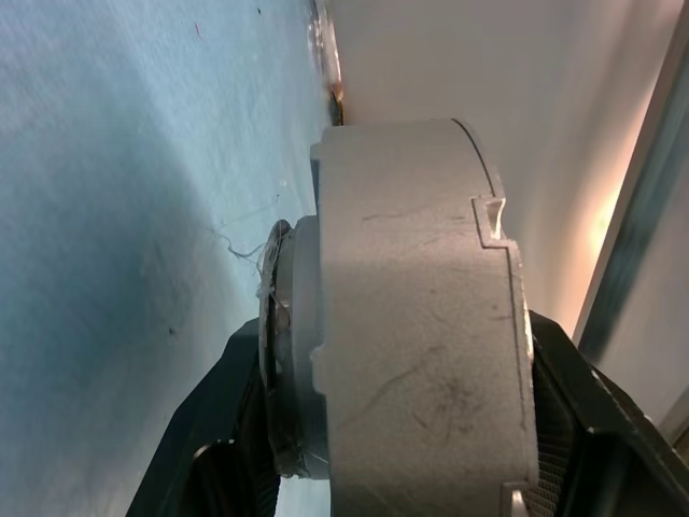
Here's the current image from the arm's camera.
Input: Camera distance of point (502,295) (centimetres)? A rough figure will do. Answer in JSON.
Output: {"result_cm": 6}
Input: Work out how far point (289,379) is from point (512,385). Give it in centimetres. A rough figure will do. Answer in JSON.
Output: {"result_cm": 4}
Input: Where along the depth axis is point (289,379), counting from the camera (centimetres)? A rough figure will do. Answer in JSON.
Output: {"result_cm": 7}
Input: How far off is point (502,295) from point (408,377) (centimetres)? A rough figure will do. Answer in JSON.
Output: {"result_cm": 2}
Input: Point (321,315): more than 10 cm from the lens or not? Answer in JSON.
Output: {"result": false}
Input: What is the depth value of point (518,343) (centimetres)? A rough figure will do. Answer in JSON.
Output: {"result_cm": 6}
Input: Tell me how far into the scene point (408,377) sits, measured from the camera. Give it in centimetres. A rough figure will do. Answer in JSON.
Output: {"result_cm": 6}
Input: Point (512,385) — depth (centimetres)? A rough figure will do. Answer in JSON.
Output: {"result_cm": 6}
